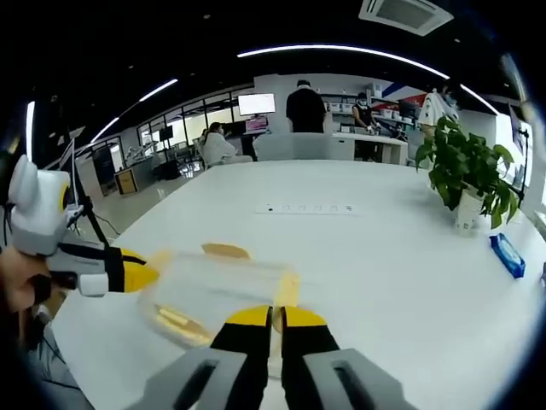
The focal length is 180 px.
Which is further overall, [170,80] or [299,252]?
[170,80]

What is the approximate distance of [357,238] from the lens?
1.109ft

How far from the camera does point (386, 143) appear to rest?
2.403 metres

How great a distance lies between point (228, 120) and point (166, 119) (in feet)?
6.648

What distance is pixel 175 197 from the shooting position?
668 millimetres

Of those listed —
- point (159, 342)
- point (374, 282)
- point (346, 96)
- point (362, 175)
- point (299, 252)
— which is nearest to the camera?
point (159, 342)

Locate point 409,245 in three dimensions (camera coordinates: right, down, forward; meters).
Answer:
(0.281, 0.057, 0.294)

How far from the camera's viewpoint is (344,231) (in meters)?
0.365

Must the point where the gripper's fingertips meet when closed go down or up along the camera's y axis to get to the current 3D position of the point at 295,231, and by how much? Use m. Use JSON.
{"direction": "up", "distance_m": 0.028}

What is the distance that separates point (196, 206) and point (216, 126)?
1961 mm

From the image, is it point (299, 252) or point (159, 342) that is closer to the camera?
point (159, 342)

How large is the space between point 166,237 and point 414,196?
30.81 inches

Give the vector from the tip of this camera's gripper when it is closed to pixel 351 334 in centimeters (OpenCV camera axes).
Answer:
(8.5, 9.0, 4.8)

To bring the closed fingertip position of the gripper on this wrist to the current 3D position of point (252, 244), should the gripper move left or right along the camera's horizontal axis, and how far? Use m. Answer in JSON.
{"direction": "left", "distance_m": 0.055}

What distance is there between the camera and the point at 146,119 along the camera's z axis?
393.3 cm

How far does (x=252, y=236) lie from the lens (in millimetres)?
383

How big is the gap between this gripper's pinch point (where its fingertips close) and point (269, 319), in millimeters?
43

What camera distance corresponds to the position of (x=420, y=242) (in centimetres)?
29.5

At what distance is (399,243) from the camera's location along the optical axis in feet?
1.005

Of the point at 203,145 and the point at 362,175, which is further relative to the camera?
the point at 203,145

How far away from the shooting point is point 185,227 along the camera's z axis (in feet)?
1.446

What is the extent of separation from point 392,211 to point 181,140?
5.444 m

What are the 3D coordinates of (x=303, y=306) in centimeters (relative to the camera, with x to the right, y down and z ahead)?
(4.0, 12.2, 22.6)

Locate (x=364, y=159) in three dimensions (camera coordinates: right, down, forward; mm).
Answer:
(1633, -1063, 2820)

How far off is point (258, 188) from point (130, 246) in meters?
0.466

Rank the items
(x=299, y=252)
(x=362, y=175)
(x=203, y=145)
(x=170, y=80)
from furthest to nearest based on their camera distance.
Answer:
(x=170, y=80)
(x=203, y=145)
(x=362, y=175)
(x=299, y=252)

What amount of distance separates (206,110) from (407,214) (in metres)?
5.213
